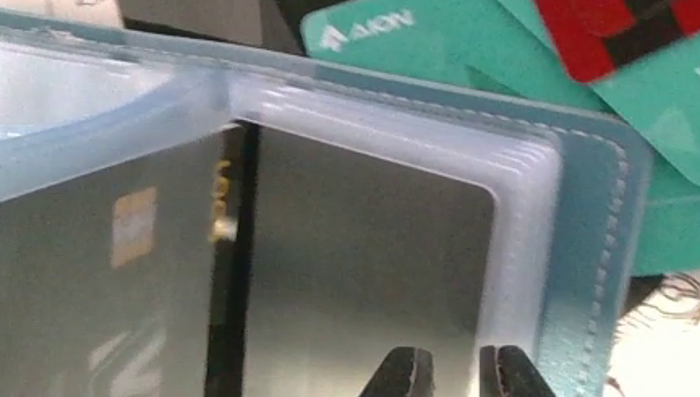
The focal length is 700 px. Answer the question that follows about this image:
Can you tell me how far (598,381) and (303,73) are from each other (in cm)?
7.2

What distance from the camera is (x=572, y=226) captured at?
10.2cm

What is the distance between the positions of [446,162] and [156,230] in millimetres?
49

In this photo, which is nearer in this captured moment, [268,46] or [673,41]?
[673,41]

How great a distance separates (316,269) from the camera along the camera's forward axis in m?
0.120

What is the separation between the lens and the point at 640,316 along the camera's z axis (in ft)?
0.368

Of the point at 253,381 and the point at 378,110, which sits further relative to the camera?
the point at 253,381

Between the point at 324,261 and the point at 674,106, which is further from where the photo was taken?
the point at 324,261

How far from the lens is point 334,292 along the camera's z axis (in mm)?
119

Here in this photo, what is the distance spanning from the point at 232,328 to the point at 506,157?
0.062 metres

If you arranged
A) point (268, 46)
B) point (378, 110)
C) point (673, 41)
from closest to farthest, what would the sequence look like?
point (673, 41) < point (378, 110) < point (268, 46)

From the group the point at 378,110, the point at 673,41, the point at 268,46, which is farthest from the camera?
the point at 268,46

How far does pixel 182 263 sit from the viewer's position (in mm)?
125

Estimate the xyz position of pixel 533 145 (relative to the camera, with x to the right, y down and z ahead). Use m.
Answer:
(0.027, -0.008, 0.101)

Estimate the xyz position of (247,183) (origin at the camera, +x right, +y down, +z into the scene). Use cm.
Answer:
(-1.7, -0.3, 12.3)

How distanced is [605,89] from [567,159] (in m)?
0.012

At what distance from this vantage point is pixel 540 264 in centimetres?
10.3

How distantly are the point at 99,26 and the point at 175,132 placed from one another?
48 millimetres

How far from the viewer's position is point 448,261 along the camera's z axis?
0.350 ft

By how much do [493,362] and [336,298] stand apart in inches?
1.52

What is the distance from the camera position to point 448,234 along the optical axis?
10.6cm

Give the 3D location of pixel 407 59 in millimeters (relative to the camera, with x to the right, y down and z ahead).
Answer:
(10, -24, 116)

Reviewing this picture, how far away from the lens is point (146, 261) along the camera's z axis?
0.391ft
